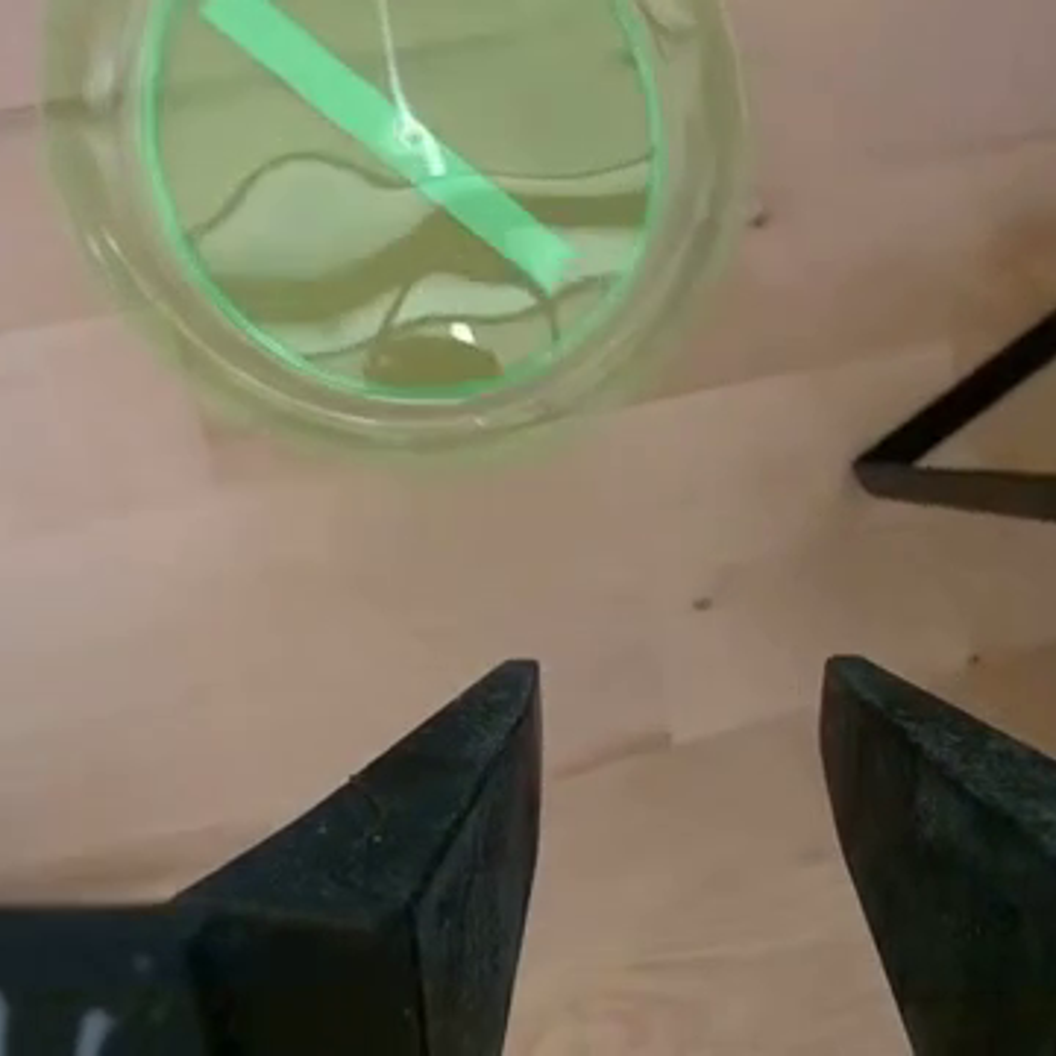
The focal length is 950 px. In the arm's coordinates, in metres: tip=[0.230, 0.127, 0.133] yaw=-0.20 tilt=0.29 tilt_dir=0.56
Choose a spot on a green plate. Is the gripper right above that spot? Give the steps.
Green plate: pixel (394, 203)
Where the gripper would land: (529, 533)
Offset right in the image ≈ -0.032 m
Offset up in the image ≈ 0.082 m
Image right, in the arm's axes = (cos(yaw), sin(yaw)) = (cos(-0.20), sin(-0.20)) = (0.980, -0.199)
Image up, in the arm's axes = (-sin(yaw), cos(yaw)) = (0.199, 0.980)
Move = offset right × image right + offset up × image up = -0.032 × (0.980, -0.199) + 0.082 × (0.199, 0.980) = (-0.015, 0.087) m
New position = tip + move = (0.230, 0.127) + (-0.015, 0.087) = (0.215, 0.214) m
Length of the move = √((-0.015)² + 0.087²) = 0.088 m
Lined up (within 0.02 m)? 0.088 ≥ 0.02, so no
